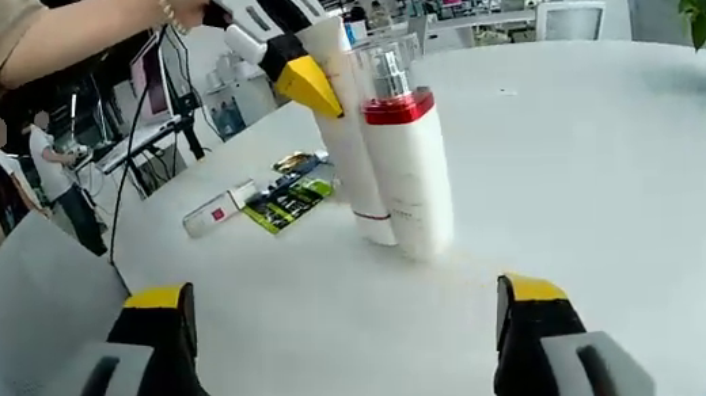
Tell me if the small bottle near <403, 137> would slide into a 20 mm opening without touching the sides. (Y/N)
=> N
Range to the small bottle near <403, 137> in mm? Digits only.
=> 160
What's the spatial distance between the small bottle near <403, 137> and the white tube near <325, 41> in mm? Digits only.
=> 82
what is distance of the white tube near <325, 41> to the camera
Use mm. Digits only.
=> 178
